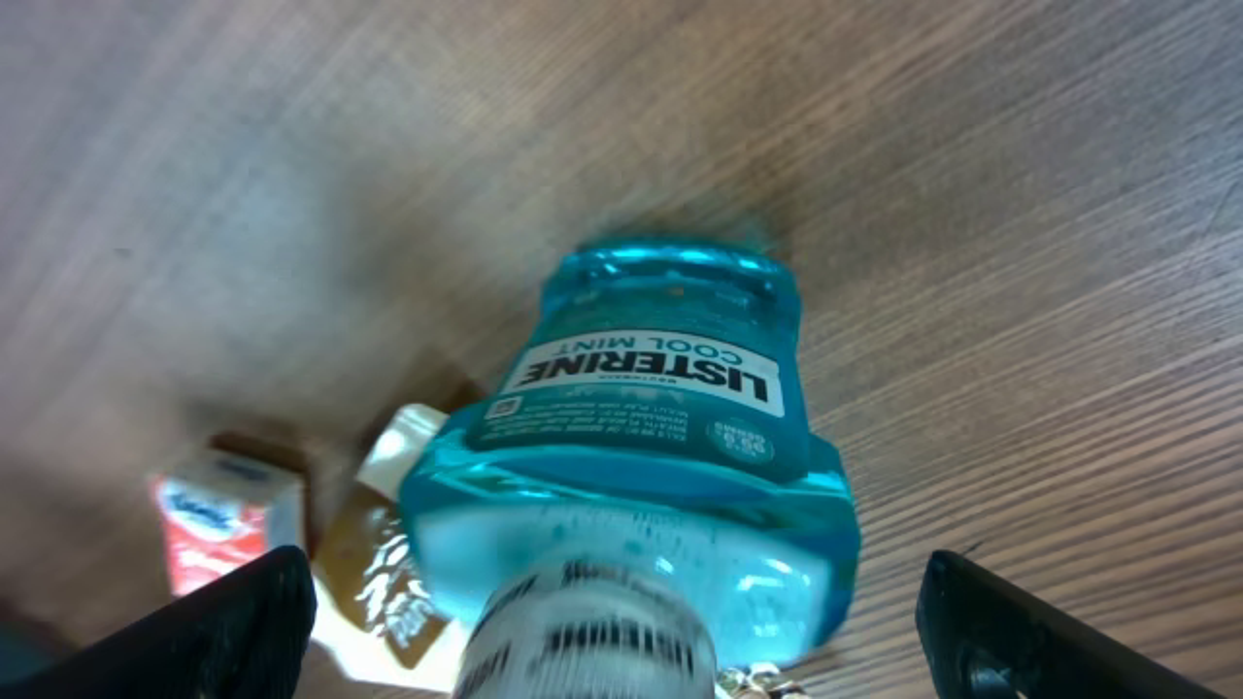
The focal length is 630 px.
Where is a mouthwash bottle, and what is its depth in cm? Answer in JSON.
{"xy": [628, 511], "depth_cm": 10.4}
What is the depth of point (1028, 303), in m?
0.196
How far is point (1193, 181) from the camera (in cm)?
17.5
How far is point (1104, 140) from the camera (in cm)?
17.4
